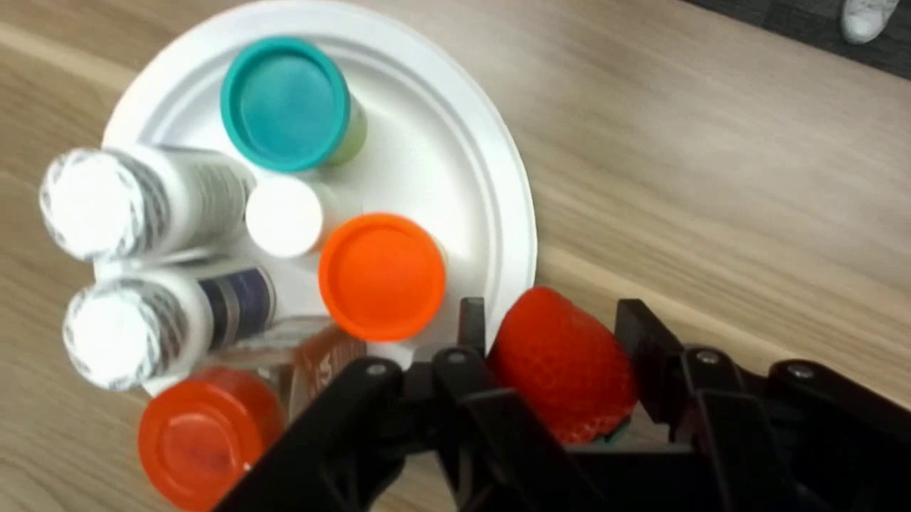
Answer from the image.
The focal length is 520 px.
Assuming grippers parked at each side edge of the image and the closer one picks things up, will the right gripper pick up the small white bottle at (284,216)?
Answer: No.
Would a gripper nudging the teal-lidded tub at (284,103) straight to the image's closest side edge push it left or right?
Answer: Left.
